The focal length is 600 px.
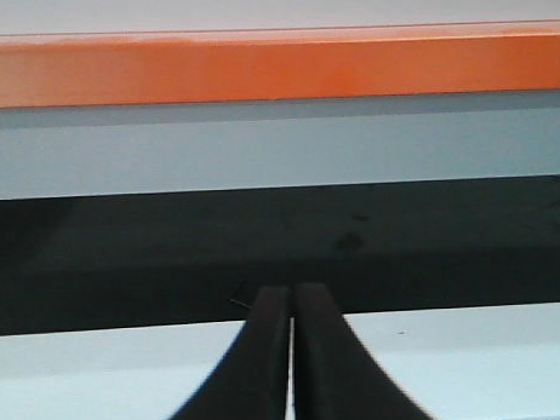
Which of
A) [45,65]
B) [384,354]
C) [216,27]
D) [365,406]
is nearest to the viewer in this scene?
[365,406]

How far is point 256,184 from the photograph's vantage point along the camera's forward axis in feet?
0.777

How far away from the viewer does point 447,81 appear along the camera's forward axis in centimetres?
20.2

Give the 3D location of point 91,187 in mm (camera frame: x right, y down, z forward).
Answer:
(-73, -9, 233)

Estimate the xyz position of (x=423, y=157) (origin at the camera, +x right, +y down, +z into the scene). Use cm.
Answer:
(5.7, -2.1, 23.6)

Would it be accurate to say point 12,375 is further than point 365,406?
Yes

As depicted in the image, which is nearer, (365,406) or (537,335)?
(365,406)

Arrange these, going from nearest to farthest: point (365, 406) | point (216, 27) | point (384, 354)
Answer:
point (365, 406), point (216, 27), point (384, 354)

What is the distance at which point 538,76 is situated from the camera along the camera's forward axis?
203mm

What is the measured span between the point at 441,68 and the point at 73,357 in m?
0.183

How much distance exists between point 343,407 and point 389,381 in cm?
1.0

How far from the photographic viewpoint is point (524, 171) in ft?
0.793

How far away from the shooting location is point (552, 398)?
8.80 inches

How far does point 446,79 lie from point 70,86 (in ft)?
0.411

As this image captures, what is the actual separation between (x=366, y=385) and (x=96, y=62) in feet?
0.493

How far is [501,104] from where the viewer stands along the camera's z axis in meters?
0.224

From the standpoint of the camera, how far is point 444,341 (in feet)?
0.803

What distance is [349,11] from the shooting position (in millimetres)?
214

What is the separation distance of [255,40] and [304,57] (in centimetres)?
1.7

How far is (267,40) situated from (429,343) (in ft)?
0.447

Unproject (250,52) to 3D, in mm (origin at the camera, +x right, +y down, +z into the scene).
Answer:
(-10, -52, 195)

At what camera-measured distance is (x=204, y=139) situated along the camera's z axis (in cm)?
22.6

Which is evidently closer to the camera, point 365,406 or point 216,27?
point 365,406
